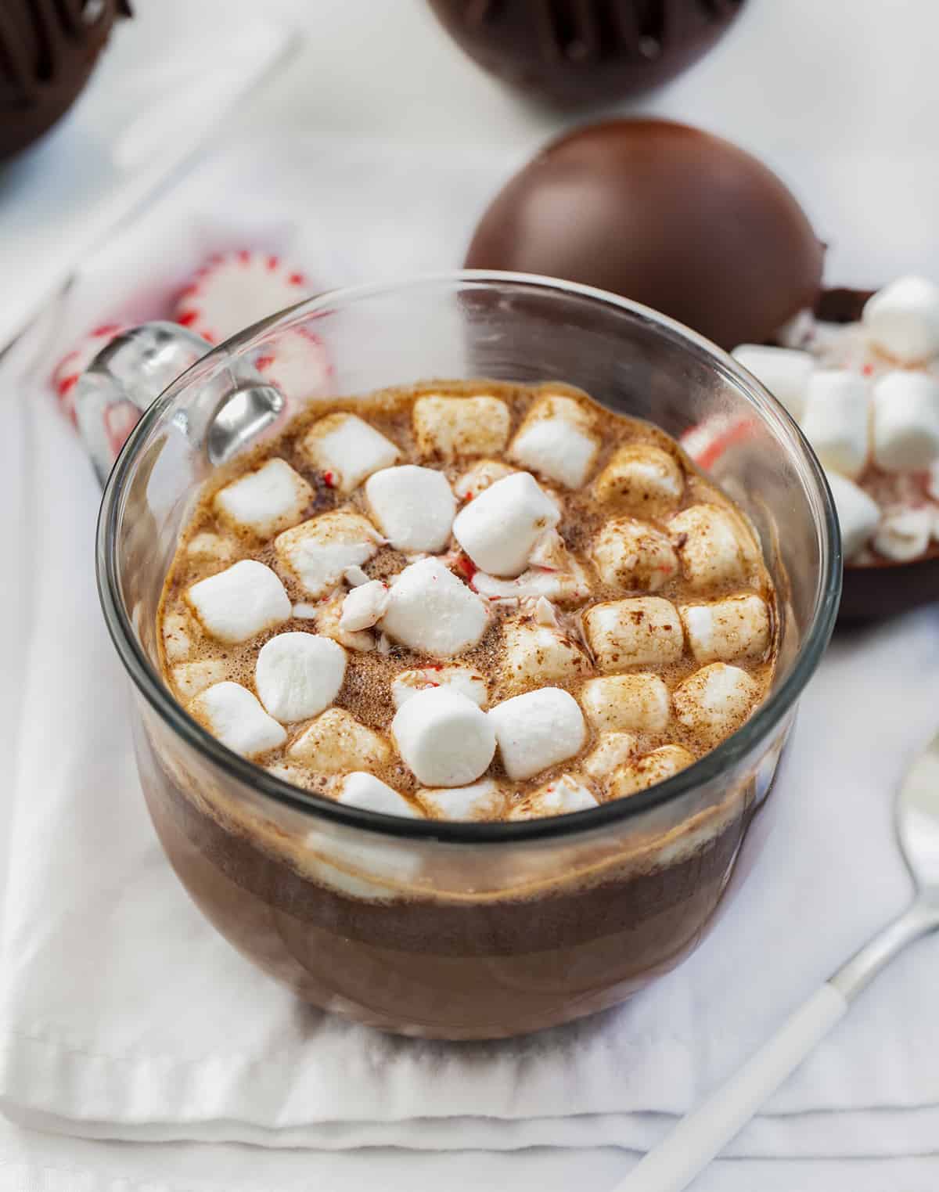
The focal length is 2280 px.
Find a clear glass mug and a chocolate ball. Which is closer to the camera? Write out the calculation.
Clear glass mug: pixel (419, 874), depth ≈ 27.7 cm
Chocolate ball: pixel (659, 228), depth ≈ 38.9 cm
Compare the depths: 27.7 < 38.9
Answer: clear glass mug
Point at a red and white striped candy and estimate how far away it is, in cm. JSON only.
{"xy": [237, 293], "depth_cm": 41.5}
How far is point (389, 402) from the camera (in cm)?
35.9
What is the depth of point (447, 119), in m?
0.467
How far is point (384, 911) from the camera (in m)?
0.284
